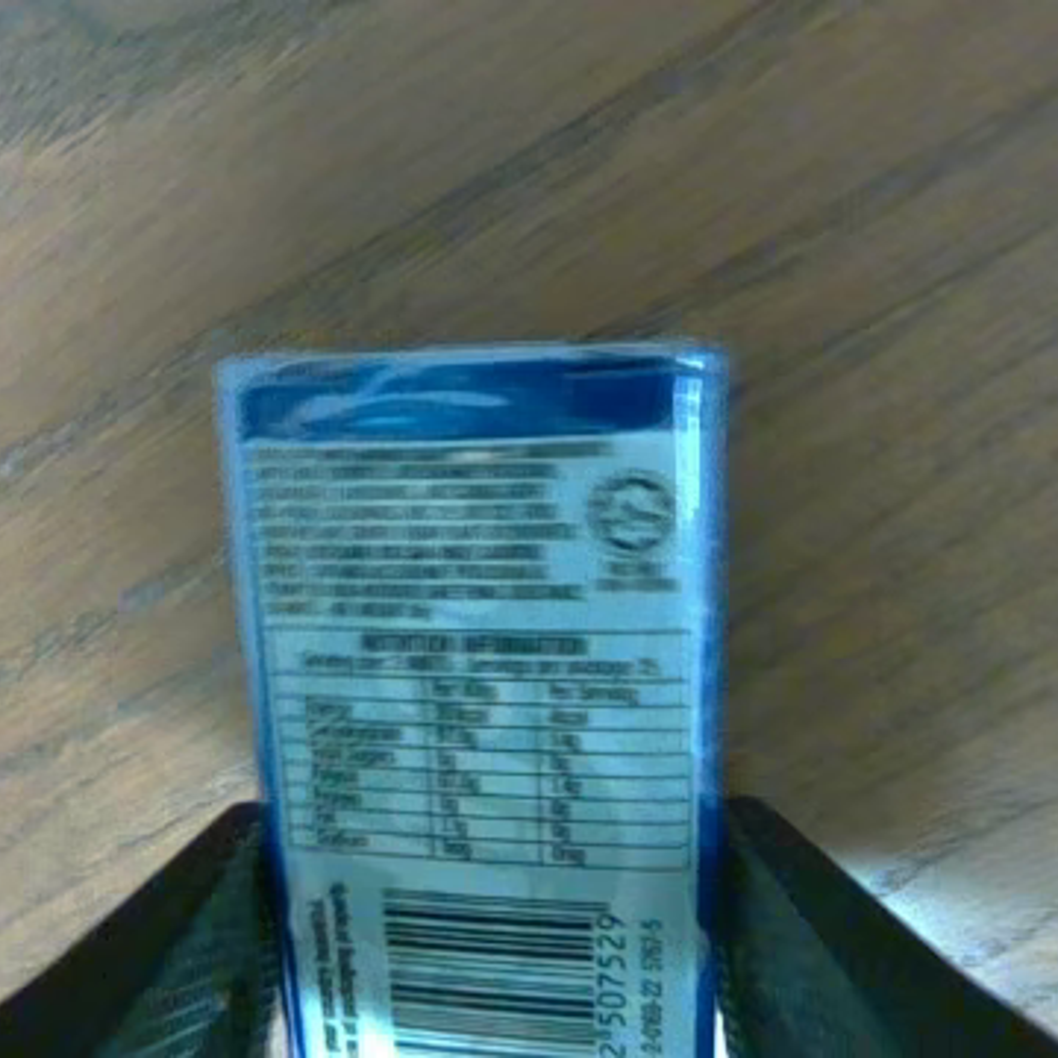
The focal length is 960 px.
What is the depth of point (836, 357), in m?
0.09
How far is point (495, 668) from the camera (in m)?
0.08
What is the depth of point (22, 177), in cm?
9.7
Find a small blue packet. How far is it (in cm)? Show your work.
Position in the image: (477, 486)
Opposite edges: (254, 700), (715, 700)
Span in the image = 715 - 254 = 461 px
Actual span ≈ 3.9 cm
Distance from the camera = focal length · actual span / span in the image = 960 · 3.9 / 461 = 8.1 cm
